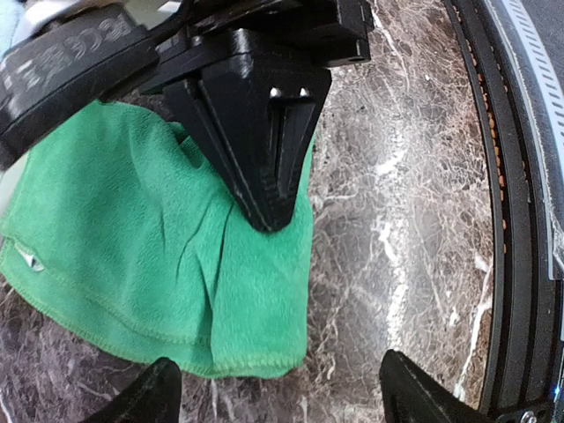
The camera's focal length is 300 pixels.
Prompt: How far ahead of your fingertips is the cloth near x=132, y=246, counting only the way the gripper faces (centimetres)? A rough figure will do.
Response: 8 cm

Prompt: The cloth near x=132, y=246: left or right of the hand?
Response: Left

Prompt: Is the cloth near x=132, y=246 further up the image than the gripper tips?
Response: Yes

